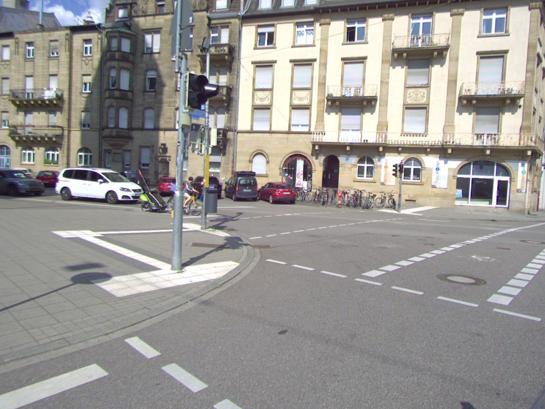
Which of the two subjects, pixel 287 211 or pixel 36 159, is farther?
pixel 36 159

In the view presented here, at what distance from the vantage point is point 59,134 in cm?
3806

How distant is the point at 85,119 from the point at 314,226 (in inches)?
1322

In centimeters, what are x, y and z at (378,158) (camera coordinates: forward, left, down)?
(2927, -855, -353)

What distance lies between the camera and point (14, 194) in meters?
20.4

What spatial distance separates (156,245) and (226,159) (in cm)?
2542

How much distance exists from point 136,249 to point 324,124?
25.0 meters

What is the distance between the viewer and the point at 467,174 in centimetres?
2767

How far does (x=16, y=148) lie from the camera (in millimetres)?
40005

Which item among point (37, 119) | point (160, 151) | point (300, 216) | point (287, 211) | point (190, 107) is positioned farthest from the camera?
point (37, 119)

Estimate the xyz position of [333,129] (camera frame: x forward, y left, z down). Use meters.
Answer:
(30.27, -5.07, -6.02)

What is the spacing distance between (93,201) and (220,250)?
13899 mm

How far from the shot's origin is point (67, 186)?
19259 mm

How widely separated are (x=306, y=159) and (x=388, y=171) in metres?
6.81

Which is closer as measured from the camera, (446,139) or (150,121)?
(446,139)

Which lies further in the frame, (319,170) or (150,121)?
(150,121)

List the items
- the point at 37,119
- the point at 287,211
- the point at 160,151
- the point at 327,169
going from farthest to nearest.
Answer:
the point at 37,119, the point at 160,151, the point at 327,169, the point at 287,211

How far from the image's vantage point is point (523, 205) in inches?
1043

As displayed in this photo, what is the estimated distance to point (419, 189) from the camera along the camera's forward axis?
28.5m

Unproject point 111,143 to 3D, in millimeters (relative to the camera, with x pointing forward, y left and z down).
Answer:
(36043, 15929, -5815)

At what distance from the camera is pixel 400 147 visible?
28.5m

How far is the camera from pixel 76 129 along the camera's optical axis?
37.9 meters

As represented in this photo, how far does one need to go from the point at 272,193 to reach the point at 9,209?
15.9 m
